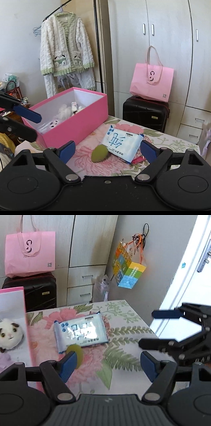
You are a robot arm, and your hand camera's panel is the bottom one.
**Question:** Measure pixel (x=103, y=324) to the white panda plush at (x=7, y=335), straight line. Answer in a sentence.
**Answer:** From pixel (x=103, y=324) to the white panda plush at (x=7, y=335) it is 234mm.

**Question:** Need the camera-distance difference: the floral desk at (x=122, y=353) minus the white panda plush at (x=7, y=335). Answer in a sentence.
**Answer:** The depth offset of the floral desk at (x=122, y=353) relative to the white panda plush at (x=7, y=335) is 117mm.

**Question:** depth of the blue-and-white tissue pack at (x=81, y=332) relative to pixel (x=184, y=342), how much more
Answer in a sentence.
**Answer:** The blue-and-white tissue pack at (x=81, y=332) is farther from the camera than pixel (x=184, y=342) by 195mm.

